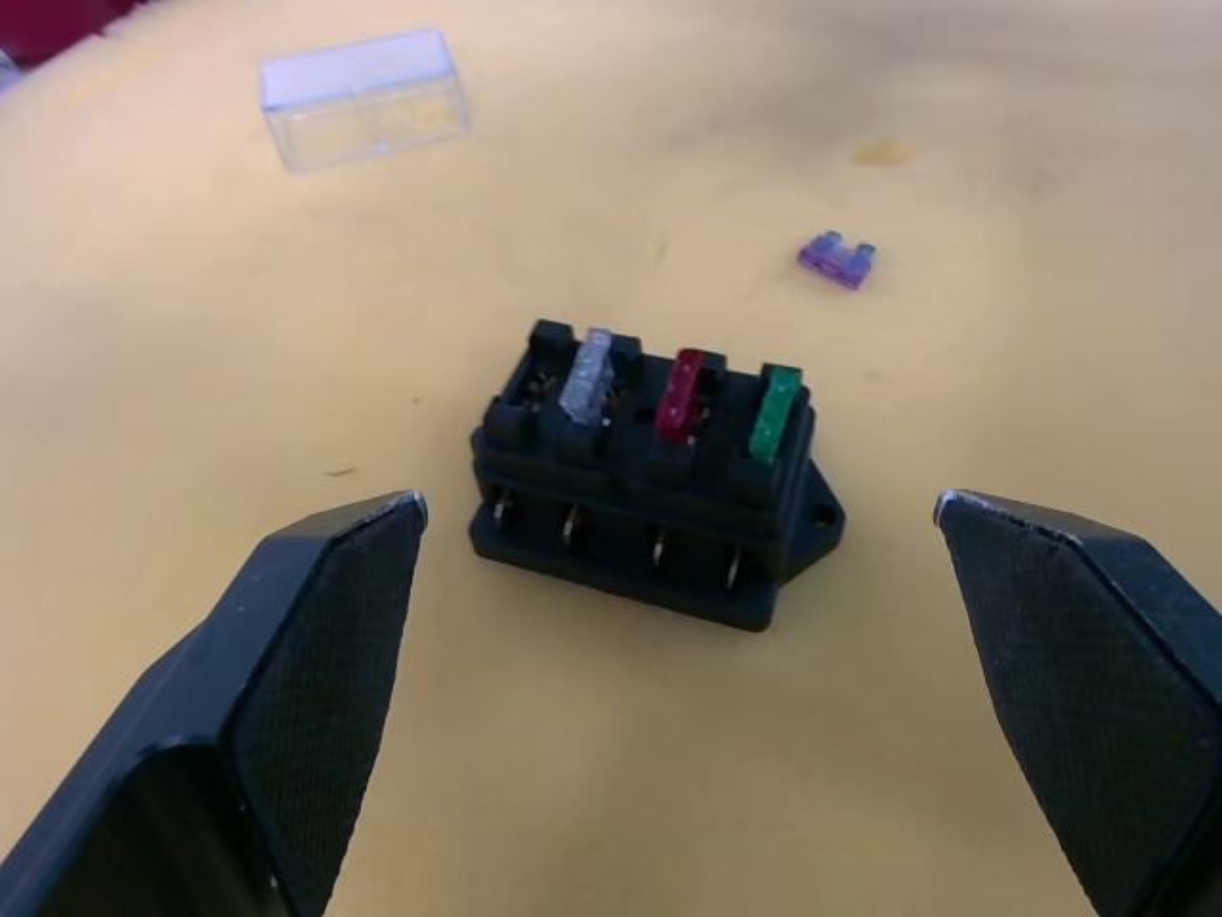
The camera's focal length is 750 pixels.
> If a person carried the purple fuse at x=846, y=266 to the black fuse box at x=673, y=491, would they be moving it farther from the camera or closer to the camera?
[1] farther
[2] closer
2
> Assuming the purple fuse at x=846, y=266 stays put, should the red fuse at x=676, y=415 be carried down or up in the picture to reach it?
[1] down
[2] up
2
> Which is it for the purple fuse at x=846, y=266 to reach the red fuse at x=676, y=415: farther from the camera, or closer to it?
[1] farther
[2] closer
2
> Is the black fuse box at x=673, y=491 over 2 centimeters across?
[1] No
[2] Yes
2
> left or right: which way should the purple fuse at x=846, y=266 move to be centred horizontally in the shot?
[1] left
[2] right
1
> On screen, is the black fuse box at x=673, y=491 positioned down or up compared with the purple fuse at x=846, y=266?
[1] up
[2] down
2
> The green fuse at x=787, y=381 is fixed. To meet it, should the purple fuse at x=846, y=266 go farther from the camera or closer to the camera? Choose one of those two.
[1] farther
[2] closer
2
